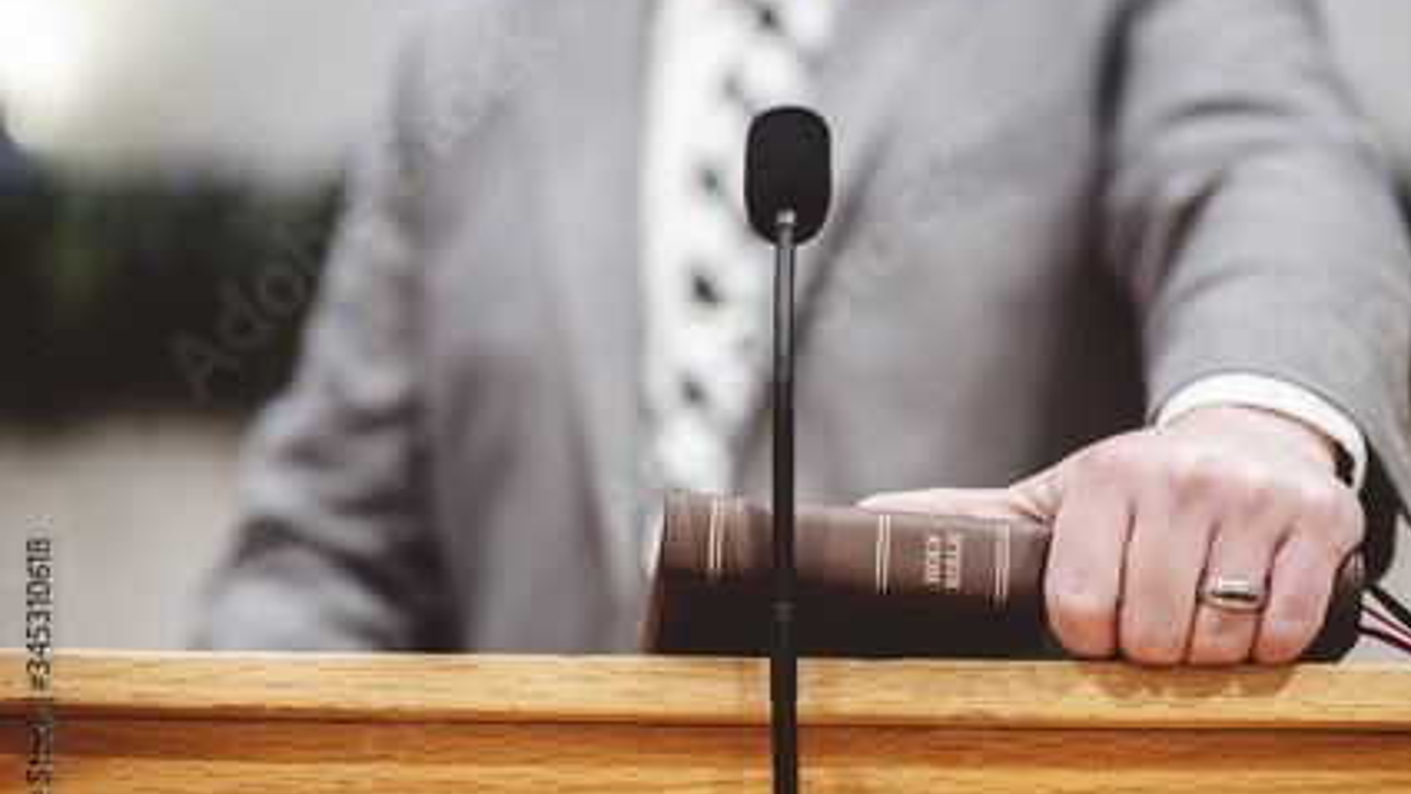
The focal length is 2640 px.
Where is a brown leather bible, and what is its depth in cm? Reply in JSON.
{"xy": [881, 586], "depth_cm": 85.9}
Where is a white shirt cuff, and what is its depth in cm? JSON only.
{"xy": [1273, 403], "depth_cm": 101.6}
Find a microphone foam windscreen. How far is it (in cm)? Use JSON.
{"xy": [788, 171], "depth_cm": 86.4}
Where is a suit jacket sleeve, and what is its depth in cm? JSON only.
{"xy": [1259, 181], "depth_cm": 130.0}
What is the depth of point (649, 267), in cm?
148.3
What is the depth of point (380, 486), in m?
1.538
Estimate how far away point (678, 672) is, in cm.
84.1
